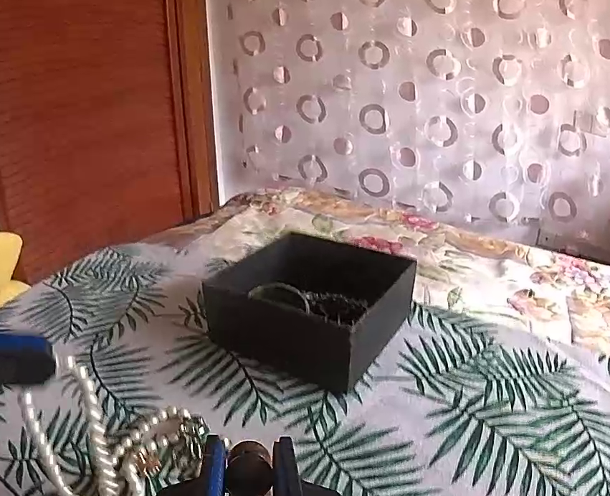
the bed at pixel <502, 433> distance from lens (mm) ... 256
range offset the spot at <204, 77> behind the spot at <114, 235> (mm) ... 1048
distance camera to the spot at <350, 174> (mm) ... 2235
viewer distance to the black box at pixel <309, 318> (mm) ... 281
estimated 3D distance, the black box at pixel <309, 318> to the bed at pixel <502, 433> (mm) ... 154
camera-nearest of the spot at <145, 28> and the spot at <260, 398> ... spot at <260, 398>
the spot at <302, 34>-the spot at <514, 372> closer to camera ... spot at <514, 372>
the spot at <204, 77> → the spot at <302, 34> length (mm) ... 579
